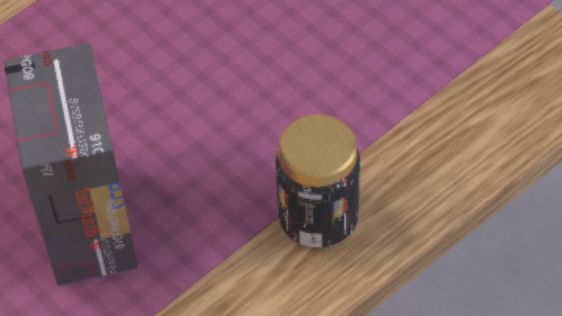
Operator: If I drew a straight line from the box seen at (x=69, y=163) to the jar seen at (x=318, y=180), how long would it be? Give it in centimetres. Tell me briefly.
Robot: That's roughly 17.4 cm.
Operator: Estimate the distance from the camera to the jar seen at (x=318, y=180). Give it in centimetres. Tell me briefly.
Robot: It's about 102.1 cm away.
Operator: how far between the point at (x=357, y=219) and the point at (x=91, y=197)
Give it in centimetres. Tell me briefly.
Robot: That's roughly 21.1 cm.
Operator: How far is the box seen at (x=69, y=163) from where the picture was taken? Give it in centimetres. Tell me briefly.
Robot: Approximately 96.7 cm.
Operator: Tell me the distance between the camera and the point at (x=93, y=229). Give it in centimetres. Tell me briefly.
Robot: Estimated at 103.4 cm.
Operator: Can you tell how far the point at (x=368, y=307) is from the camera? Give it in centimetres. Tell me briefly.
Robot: Somewhere near 108.6 cm.
